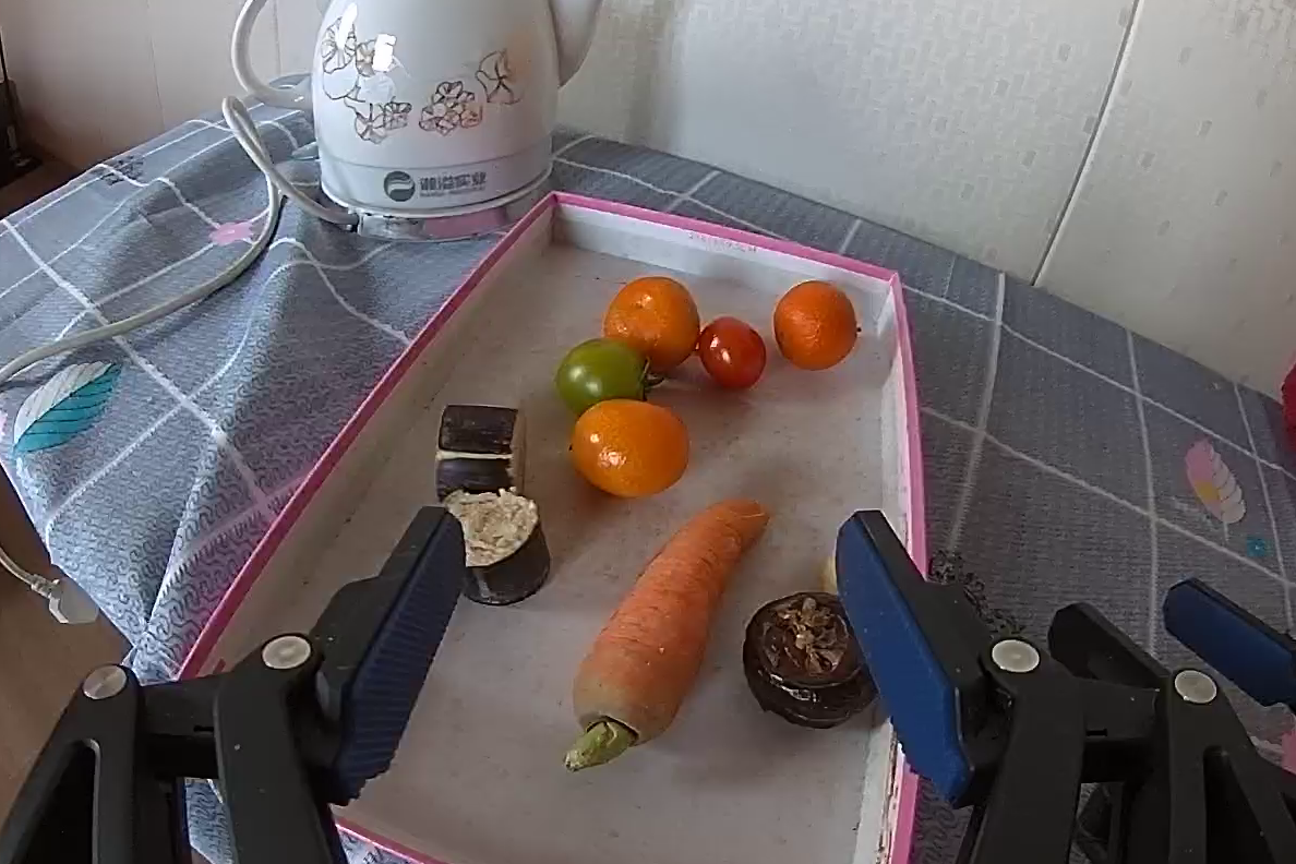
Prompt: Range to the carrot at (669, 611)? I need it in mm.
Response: I'd say 170 millimeters.

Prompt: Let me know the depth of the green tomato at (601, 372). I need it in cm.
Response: Approximately 24.4 centimeters.

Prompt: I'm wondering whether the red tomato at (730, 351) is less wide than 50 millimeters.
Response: Yes

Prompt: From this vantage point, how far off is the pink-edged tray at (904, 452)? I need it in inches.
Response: The pink-edged tray at (904, 452) sits about 9.3 inches away.

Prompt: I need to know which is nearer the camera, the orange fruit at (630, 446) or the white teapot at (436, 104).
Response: The orange fruit, I think.

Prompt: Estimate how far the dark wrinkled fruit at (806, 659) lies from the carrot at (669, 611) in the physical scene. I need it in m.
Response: They're about 0.041 meters apart.

